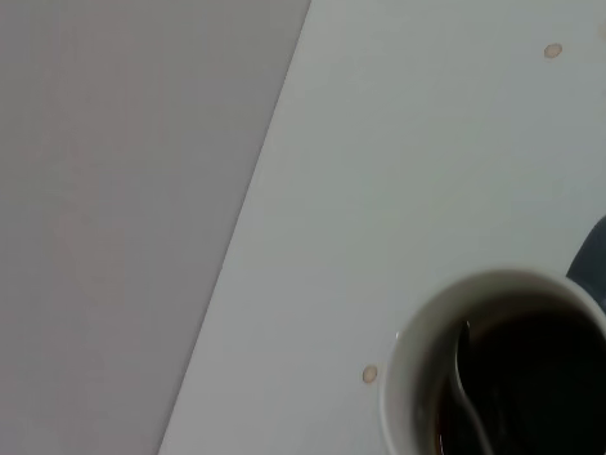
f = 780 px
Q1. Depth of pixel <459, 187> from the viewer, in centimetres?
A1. It's roughly 37.9 cm from the lens.

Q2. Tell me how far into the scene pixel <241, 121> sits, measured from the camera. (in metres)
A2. Roughly 0.457 m from the viewpoint.

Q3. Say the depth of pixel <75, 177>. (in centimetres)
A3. Estimated at 36.7 cm.

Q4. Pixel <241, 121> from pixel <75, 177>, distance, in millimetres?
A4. 119 mm

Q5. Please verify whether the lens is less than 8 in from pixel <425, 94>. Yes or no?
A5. no

